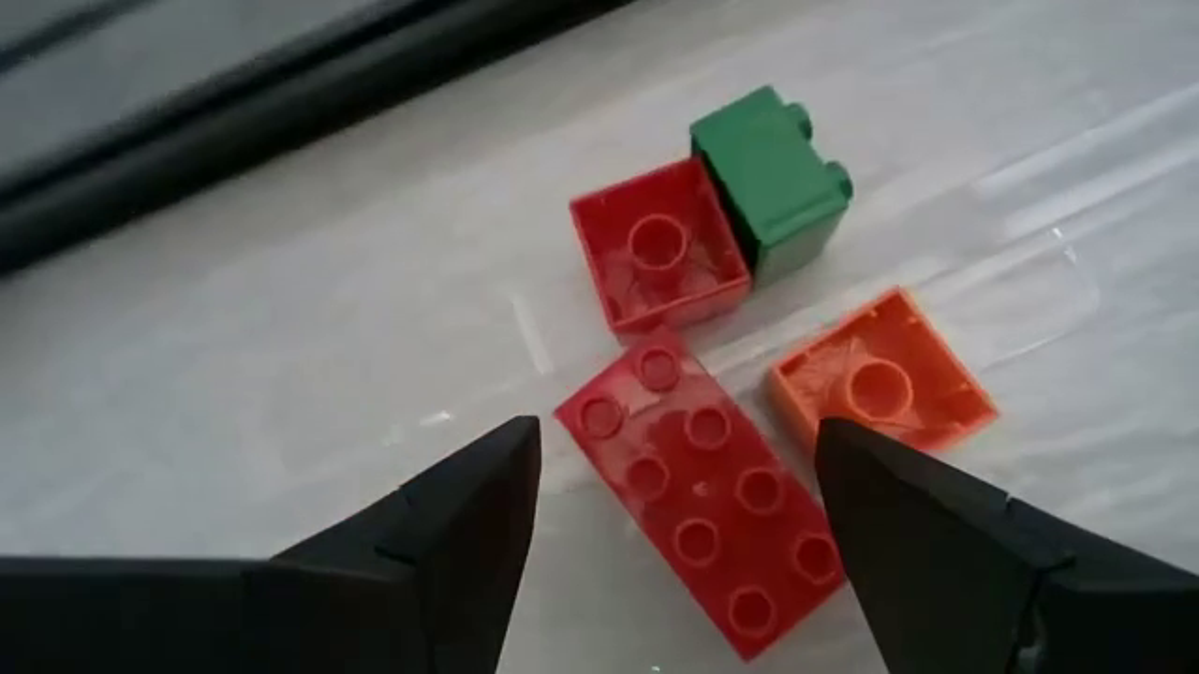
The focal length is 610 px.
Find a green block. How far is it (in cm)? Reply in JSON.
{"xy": [784, 190], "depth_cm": 12.8}
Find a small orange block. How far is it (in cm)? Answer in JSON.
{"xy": [875, 373], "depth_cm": 12.6}
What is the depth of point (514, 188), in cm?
17.6
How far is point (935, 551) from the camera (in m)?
0.070
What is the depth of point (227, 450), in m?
0.170
